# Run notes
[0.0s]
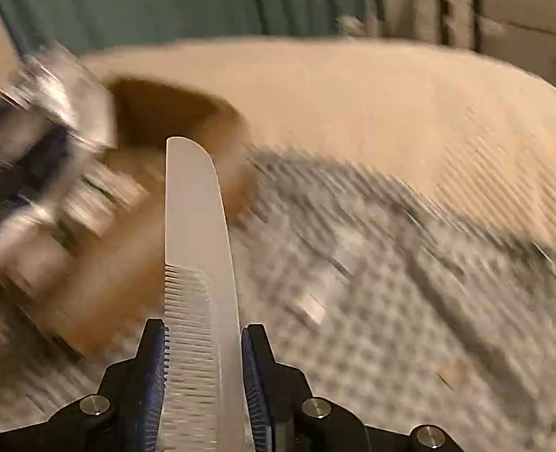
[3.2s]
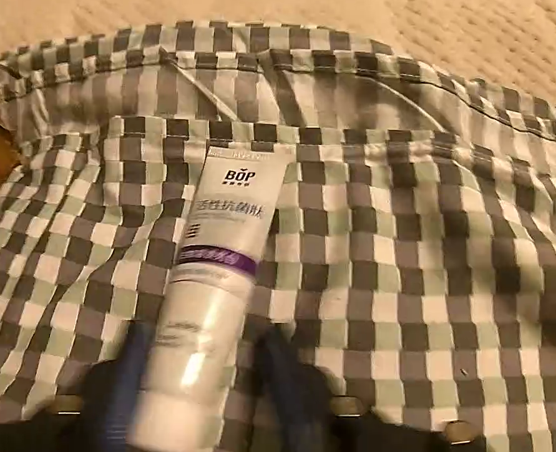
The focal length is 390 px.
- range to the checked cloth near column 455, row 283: 0.13 meters
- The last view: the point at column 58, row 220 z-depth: 0.14 meters
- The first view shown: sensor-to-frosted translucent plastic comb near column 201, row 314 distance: 0.12 meters
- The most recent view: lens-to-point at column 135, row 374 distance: 0.09 meters
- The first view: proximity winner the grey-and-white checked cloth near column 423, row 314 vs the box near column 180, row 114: The grey-and-white checked cloth
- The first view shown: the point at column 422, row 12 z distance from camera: 1.45 meters
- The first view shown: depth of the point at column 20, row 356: 0.33 meters
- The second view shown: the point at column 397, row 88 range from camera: 0.15 meters
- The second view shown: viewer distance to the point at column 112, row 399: 0.08 meters
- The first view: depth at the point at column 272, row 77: 0.56 meters
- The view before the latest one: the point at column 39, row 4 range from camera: 0.99 meters
